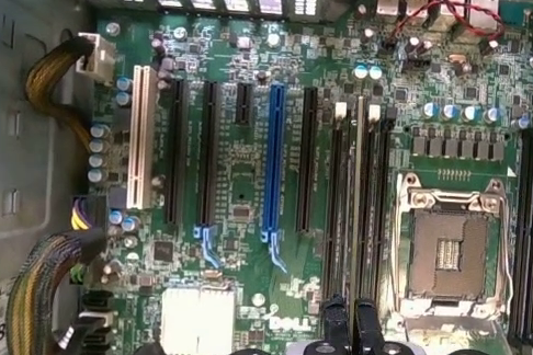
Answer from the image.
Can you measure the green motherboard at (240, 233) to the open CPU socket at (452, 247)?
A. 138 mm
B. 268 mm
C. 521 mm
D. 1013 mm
A. 138 mm

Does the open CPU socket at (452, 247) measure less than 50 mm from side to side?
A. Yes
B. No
B. No

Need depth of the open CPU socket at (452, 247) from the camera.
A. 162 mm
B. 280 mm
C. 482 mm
B. 280 mm

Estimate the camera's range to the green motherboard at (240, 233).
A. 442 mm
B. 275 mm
B. 275 mm

